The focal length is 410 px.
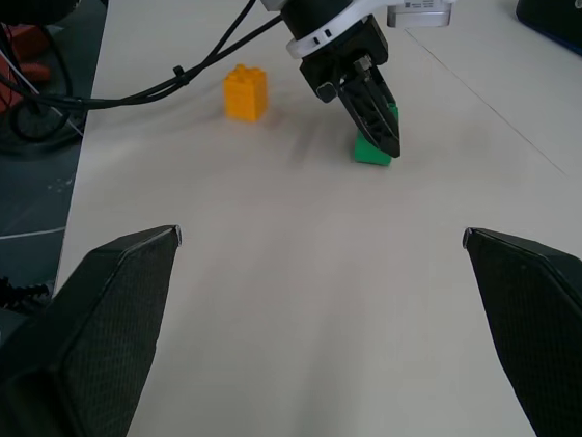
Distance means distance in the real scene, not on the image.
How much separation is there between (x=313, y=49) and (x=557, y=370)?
253 millimetres

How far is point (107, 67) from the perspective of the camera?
45.0 centimetres

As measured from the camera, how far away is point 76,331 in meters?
0.057

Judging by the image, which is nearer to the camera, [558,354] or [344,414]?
[558,354]

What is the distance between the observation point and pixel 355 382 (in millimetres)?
204

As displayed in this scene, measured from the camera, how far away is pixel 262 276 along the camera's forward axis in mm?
248

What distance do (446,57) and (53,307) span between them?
51.0 centimetres

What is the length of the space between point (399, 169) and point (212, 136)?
0.161 m

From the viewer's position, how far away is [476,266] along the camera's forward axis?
9.6 cm

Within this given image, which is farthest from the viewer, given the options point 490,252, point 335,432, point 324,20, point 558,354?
point 324,20

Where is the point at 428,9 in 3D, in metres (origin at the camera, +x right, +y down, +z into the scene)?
(0.093, -0.141, 0.271)

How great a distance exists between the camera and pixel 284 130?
1.188 feet

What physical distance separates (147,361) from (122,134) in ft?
1.044

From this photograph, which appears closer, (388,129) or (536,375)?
(536,375)

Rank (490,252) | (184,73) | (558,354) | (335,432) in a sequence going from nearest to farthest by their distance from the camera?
(558,354) < (490,252) < (335,432) < (184,73)

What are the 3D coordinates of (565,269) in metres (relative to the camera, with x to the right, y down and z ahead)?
(0.047, 0.009, 0.068)

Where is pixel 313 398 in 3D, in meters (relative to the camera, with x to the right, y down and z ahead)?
(0.011, 0.086, 0.198)

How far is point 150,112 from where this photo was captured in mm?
381

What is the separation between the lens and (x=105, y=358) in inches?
2.49

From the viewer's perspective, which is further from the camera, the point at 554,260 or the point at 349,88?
the point at 349,88

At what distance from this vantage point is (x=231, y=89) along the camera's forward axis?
35.3 centimetres

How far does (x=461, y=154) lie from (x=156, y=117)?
271 mm

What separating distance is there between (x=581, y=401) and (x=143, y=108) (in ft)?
1.296
